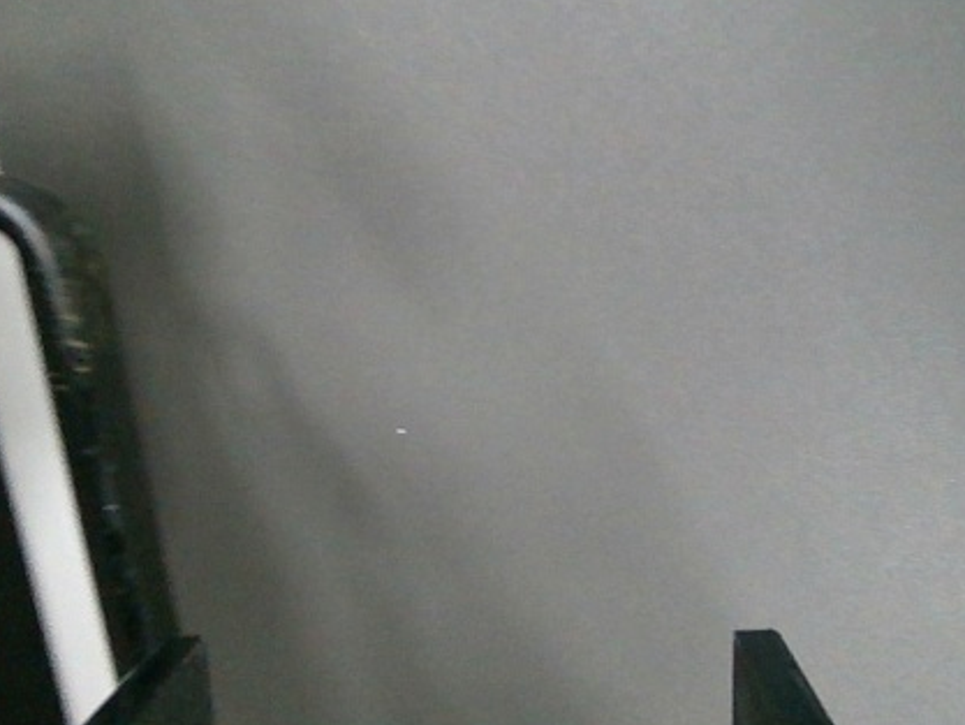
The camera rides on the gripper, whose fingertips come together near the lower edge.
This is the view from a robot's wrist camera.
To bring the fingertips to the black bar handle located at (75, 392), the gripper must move 6.5 centimetres left, 5.7 centimetres up and 1.2 centimetres back.
